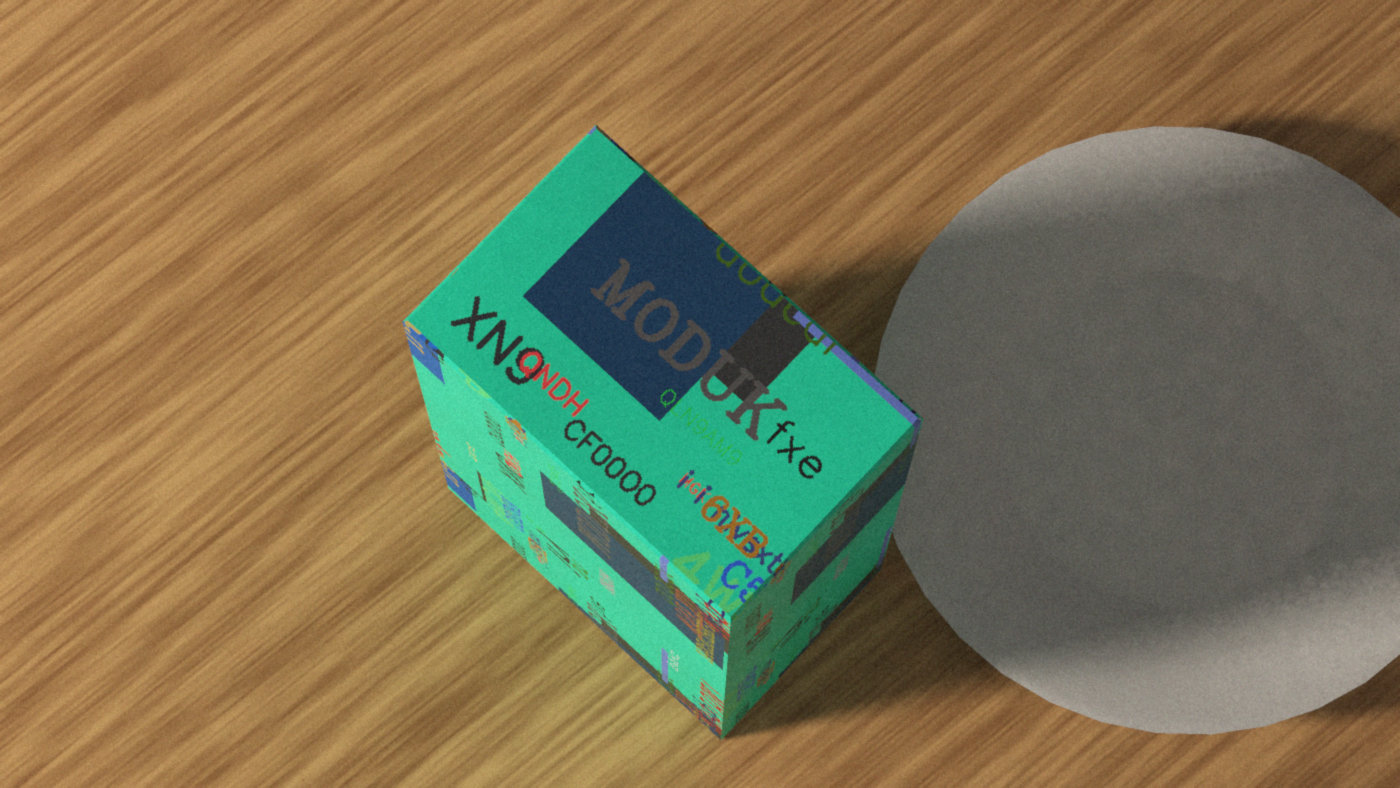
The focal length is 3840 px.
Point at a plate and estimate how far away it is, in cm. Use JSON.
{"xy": [1160, 429], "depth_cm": 96.2}
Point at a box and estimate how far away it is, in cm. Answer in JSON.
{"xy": [660, 430], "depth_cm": 79.3}
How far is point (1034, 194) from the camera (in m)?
0.963
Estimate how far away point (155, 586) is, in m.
0.956
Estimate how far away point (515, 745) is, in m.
0.947
